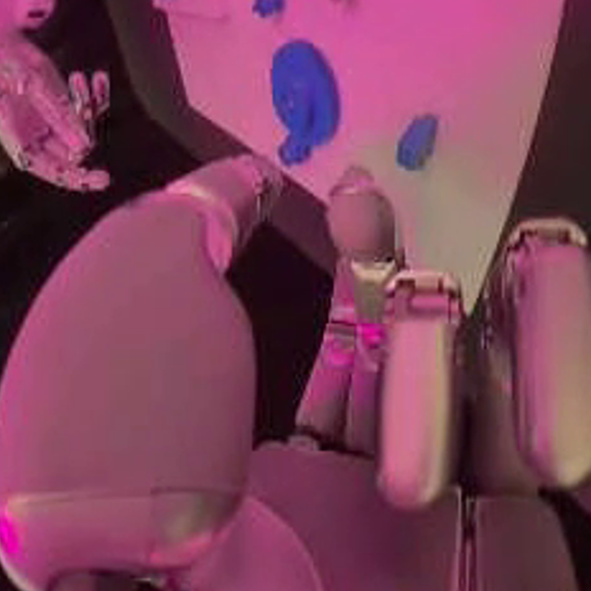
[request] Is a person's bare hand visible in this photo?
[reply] No, only robotic hands.
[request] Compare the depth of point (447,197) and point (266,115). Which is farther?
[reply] point (266,115)
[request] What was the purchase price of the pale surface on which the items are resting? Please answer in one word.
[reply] Unknown
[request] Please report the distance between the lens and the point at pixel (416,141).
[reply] 15.2 cm
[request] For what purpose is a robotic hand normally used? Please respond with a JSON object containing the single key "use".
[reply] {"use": "grasping and manipulating objects"}
